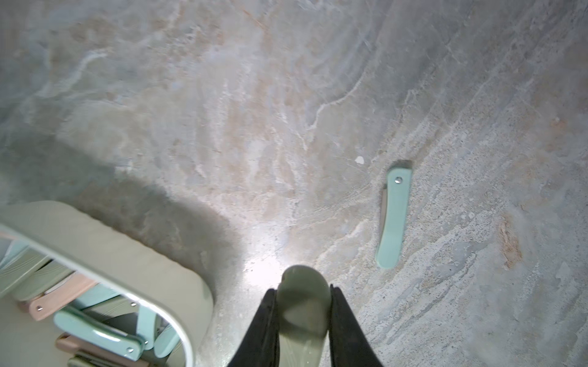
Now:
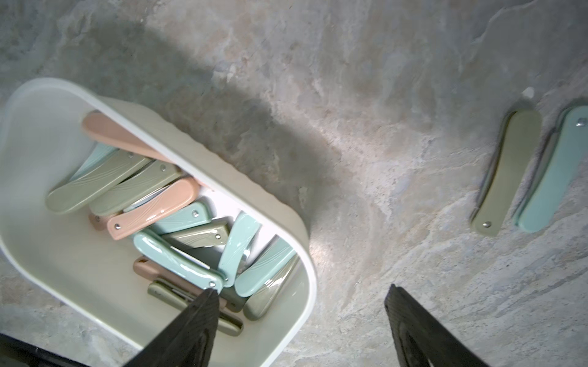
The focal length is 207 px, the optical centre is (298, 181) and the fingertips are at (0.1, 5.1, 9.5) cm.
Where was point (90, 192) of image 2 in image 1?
[11, 281]
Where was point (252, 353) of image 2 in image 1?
out of view
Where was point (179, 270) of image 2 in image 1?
[98, 341]
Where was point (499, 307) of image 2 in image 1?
[388, 335]
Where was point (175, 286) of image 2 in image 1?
[93, 357]
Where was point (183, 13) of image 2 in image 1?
[86, 125]
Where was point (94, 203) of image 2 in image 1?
[16, 290]
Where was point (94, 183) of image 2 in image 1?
[15, 272]
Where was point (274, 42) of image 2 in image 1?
[160, 141]
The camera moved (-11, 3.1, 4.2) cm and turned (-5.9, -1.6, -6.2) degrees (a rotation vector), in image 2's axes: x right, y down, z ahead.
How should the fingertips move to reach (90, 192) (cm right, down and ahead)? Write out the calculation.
In image 1: (11, 281)
Lens distortion: small
With the camera's turn undone = (11, 281) rotated by (5.9, 1.6, 6.2) degrees = (29, 224)
Shift in x = 29 - 90 = -61 px
Pixels from centre = 29 - 298 = -269 px
Depth = (focal length * move right - pixels from centre * move ahead) / shift = (207 * (-11) - (-269) * 4.2) / (-61) = (-2277 - (-1129.8)) / (-61) = -1147.2 / (-61) = 18.8 cm
Right of the camera = (x - centre x) * depth / focal length = (90 - 298) * 18.8 / 207 = -18.9 cm
Down from the camera = (y - centre y) * depth / focal length = (192 - 181) * 18.8 / 207 = 1.0 cm
From the fingertips = (right, down, depth) - fingertips = (-18.9, 1.0, 18.8) - (0.1, 5.1, 9.5) = (-19.0, -4.1, 9.3) cm
If I closed now, would that point be between the fingertips? no
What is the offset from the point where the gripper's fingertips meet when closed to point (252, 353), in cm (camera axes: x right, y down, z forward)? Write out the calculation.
In image 1: out of view, so can't triangulate
Depth by eye: about 18.5 cm
Right of the camera: about -4.1 cm
Down from the camera: about 14.4 cm
From the fingertips = (right, down, depth) - fingertips = (-4.1, 14.4, 18.5) - (0.1, 5.1, 9.5) = (-4.2, 9.3, 9.0) cm
If I closed now, would that point be between the fingertips? no
